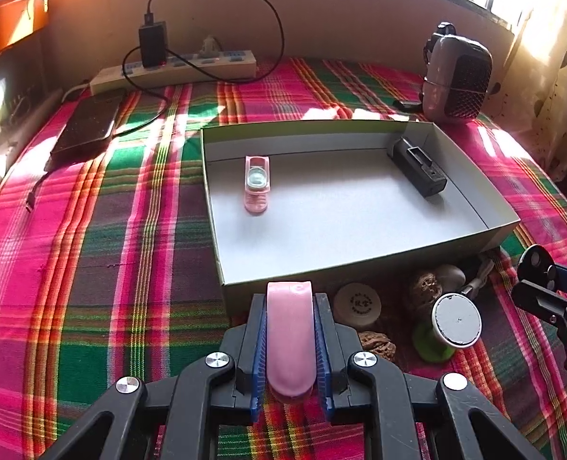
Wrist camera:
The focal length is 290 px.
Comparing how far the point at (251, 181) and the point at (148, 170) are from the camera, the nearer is the point at (251, 181).
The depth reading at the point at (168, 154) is 25 cm.
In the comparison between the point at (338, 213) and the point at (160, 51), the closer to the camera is the point at (338, 213).
